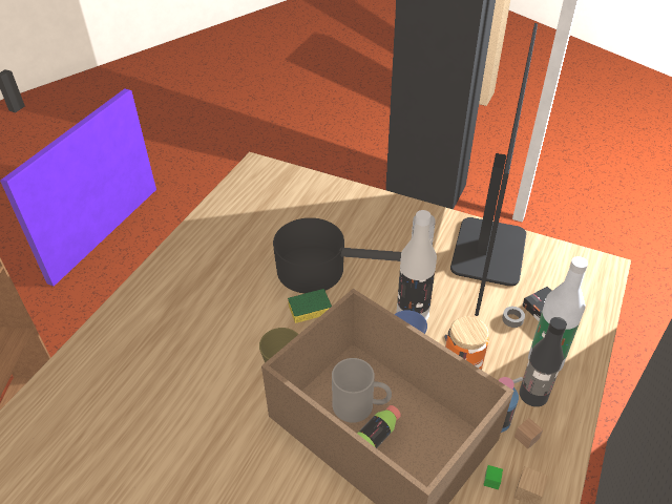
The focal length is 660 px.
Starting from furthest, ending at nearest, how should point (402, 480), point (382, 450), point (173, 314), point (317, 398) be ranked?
point (173, 314), point (317, 398), point (382, 450), point (402, 480)

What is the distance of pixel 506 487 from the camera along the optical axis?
122.8 centimetres

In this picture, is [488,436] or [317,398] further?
[317,398]

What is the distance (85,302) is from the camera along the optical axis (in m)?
2.620

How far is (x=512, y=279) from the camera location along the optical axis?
62.89 inches

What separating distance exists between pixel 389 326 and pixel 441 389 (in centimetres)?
16.4

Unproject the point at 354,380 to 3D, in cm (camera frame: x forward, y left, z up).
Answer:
(136.4, -3.8, -26.5)

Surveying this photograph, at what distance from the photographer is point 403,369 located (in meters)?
1.380

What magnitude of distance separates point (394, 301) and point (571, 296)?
43.5cm

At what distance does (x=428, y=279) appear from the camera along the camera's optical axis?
141.5 centimetres

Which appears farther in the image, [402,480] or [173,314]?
[173,314]

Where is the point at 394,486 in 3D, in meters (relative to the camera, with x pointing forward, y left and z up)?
(1.112, -0.098, -0.395)

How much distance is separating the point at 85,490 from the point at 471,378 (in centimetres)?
74.6

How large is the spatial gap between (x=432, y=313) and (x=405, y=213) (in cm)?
35.7

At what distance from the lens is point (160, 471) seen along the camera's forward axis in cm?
126.0

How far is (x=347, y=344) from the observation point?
4.755ft

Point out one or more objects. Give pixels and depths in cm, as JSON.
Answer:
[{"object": "bottle", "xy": [417, 269], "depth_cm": 138.4}, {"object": "pot", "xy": [316, 249], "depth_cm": 168.9}]

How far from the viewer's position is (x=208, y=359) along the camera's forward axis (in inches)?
57.01
